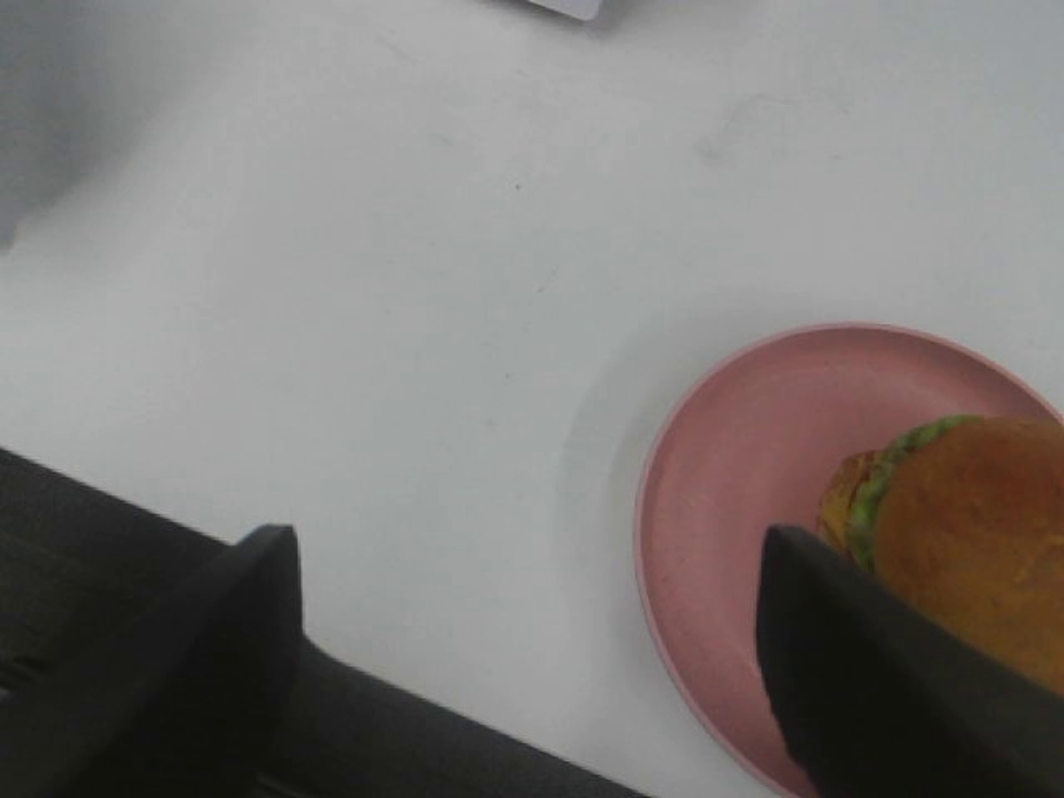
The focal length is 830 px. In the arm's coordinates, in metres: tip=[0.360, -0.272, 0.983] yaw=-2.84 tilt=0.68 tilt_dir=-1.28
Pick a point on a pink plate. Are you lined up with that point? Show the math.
Pink plate: at (732, 484)
Where the gripper would land if it went straight down: (515, 619)
Error right in the image: about 0.094 m
Error up in the image: about 0.056 m
Image right, in the arm's axes = (cos(yaw), sin(yaw)) = (cos(-2.84), sin(-2.84)) = (-0.955, -0.297)
Image up, in the arm's axes = (-sin(yaw), cos(yaw)) = (0.297, -0.955)
Move = error right * image right + error up * image up = 0.094 * (-0.955, -0.297) + 0.056 * (0.297, -0.955) = (-0.073, -0.081) m
Goal = tip + move = (0.360, -0.272) + (-0.073, -0.081) = (0.287, -0.353) m
Distance to move = sqrt((-0.073)^2 + (-0.081)^2) = 0.109 m
Lined up (within 0.02 m)? 0.109 >= 0.02, so no
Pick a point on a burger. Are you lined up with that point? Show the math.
Burger: at (971, 532)
Where the gripper would land if it went straight down: (515, 619)
Error right in the image: about 0.146 m
Error up in the image: about 0.025 m
Image right, in the arm's axes = (cos(yaw), sin(yaw)) = (cos(-2.84), sin(-2.84)) = (-0.955, -0.297)
Image up, in the arm's axes = (-sin(yaw), cos(yaw)) = (0.297, -0.955)
Move = error right * image right + error up * image up = 0.146 * (-0.955, -0.297) + 0.025 * (0.297, -0.955) = (-0.132, -0.067) m
Goal = tip + move = (0.360, -0.272) + (-0.132, -0.067) = (0.228, -0.339) m
Distance to move = sqrt((-0.132)^2 + (-0.067)^2) = 0.148 m
Lined up (within 0.02 m)? 0.148 >= 0.02, so no
